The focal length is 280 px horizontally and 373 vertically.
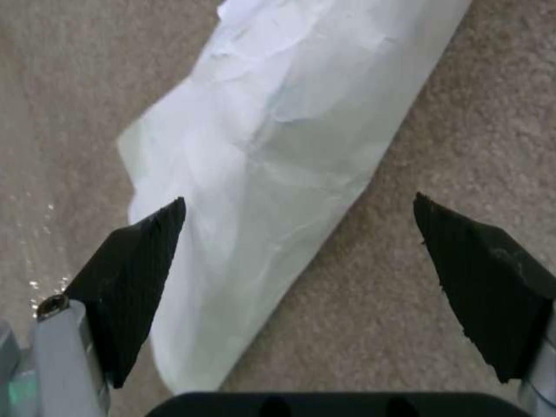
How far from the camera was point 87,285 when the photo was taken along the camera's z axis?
0.251 ft

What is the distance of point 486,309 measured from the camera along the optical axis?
0.086 m

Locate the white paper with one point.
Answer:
(272, 145)

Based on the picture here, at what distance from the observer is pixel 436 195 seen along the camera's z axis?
0.155 m
